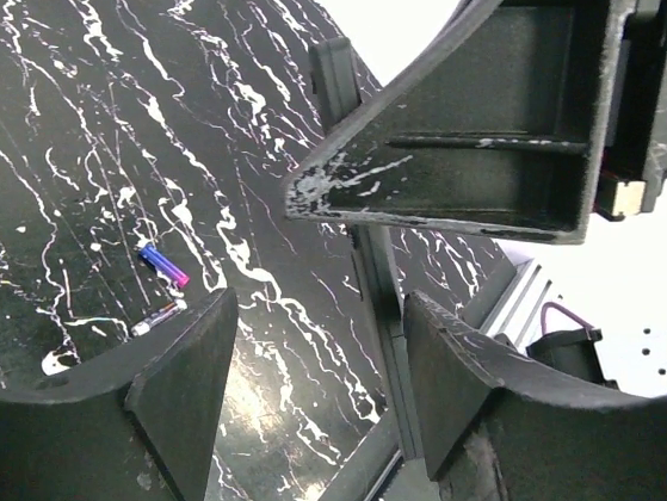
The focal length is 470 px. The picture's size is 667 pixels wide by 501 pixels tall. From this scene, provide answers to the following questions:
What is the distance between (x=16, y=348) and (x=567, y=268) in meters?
0.73

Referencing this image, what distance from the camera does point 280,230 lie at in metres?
0.46

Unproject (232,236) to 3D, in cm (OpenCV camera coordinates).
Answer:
(-9.2, -1.3, 42.1)

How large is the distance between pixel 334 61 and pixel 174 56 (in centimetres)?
41.2

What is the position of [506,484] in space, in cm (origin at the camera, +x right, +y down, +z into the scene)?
(2.6, 3.6, 7.2)

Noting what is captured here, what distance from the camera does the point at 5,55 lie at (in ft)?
1.19

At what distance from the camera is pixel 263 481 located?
345 mm

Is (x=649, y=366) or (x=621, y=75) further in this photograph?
(x=649, y=366)

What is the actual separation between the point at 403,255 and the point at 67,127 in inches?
14.64

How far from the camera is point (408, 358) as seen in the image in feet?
0.48

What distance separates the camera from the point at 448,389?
0.10 meters

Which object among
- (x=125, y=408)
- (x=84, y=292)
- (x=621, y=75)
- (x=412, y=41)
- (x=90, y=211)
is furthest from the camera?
(x=412, y=41)

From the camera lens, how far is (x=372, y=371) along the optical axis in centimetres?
45.6

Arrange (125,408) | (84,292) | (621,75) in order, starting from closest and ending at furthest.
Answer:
(125,408) < (621,75) < (84,292)

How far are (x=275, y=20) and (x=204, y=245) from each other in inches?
14.58

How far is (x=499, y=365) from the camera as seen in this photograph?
89 mm

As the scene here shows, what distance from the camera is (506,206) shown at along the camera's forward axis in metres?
0.13

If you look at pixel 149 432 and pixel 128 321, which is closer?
pixel 149 432

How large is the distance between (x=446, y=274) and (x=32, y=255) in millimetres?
452

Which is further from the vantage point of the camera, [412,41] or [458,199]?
[412,41]

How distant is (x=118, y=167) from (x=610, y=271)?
687 millimetres

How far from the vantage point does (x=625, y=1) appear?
9.9cm

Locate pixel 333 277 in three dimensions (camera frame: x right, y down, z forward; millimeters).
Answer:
(0, 27, 476)
